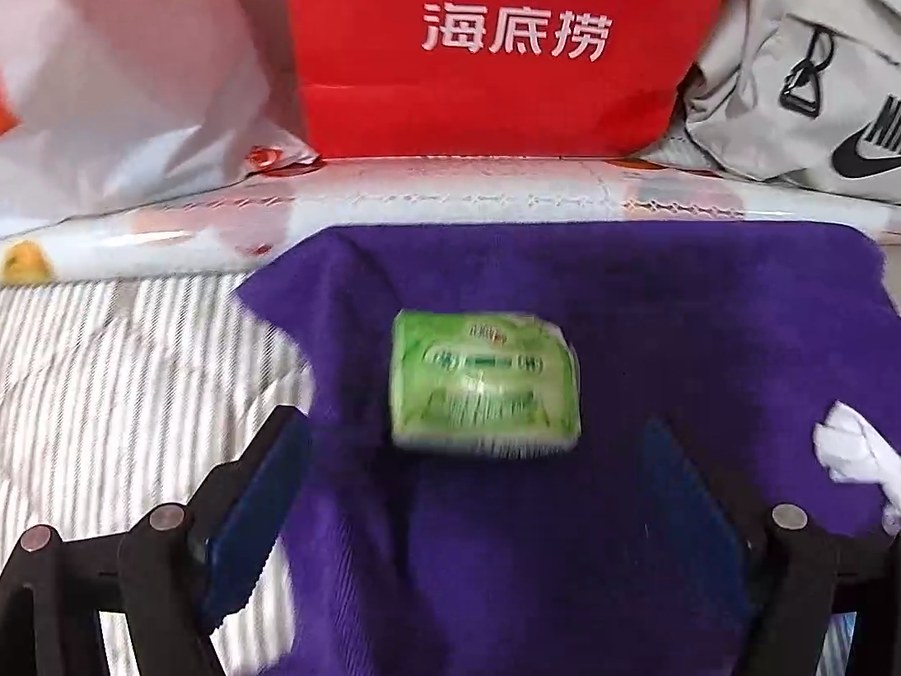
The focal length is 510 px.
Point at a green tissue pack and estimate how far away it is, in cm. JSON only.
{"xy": [474, 382], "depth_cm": 19.1}
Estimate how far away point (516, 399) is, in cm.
19.0
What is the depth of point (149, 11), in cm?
15.7
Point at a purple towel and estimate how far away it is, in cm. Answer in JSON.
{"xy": [478, 605], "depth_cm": 16.3}
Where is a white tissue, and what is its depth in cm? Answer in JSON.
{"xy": [854, 453], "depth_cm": 20.4}
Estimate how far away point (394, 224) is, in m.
0.22
